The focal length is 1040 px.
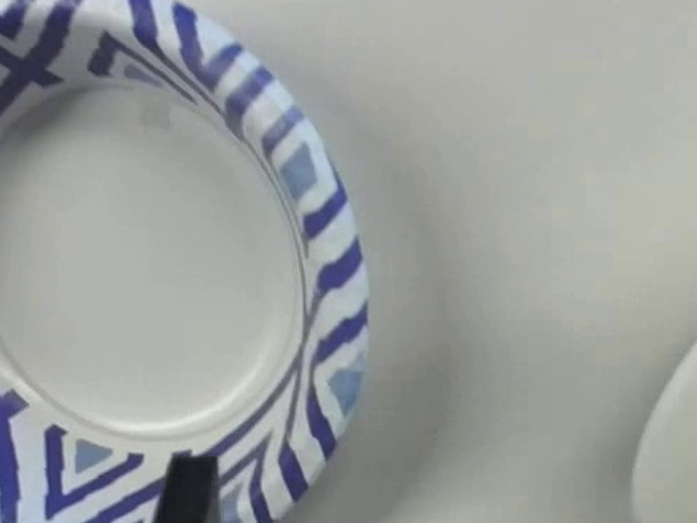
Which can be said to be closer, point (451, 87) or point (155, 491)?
point (451, 87)

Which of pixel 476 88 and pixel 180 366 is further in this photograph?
pixel 180 366

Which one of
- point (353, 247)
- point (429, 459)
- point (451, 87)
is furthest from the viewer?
point (429, 459)

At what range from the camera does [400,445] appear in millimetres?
274

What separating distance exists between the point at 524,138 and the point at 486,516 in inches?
3.90

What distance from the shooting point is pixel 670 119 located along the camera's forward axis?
24.1 cm

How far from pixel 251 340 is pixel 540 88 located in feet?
0.32

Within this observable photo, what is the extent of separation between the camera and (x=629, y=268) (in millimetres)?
250

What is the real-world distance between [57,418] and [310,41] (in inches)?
5.03

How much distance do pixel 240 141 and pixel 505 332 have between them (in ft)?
0.27

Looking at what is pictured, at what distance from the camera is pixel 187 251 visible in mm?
275

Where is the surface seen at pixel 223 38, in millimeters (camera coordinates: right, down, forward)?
(-28, -48, 232)

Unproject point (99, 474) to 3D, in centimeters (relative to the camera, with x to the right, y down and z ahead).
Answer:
(-6.9, 5.9, 28.1)

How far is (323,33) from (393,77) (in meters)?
0.02

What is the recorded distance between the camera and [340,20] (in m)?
0.26

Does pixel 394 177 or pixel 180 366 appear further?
pixel 180 366

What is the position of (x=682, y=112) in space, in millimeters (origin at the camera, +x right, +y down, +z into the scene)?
(75, -33, 240)

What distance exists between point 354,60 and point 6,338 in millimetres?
128

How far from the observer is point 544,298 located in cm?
25.7

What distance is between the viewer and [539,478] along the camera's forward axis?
26.7 centimetres

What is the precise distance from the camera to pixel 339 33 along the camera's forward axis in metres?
0.26

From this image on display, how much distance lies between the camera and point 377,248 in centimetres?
26.5

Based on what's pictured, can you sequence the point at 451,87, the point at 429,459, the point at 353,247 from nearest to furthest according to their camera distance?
1. the point at 353,247
2. the point at 451,87
3. the point at 429,459
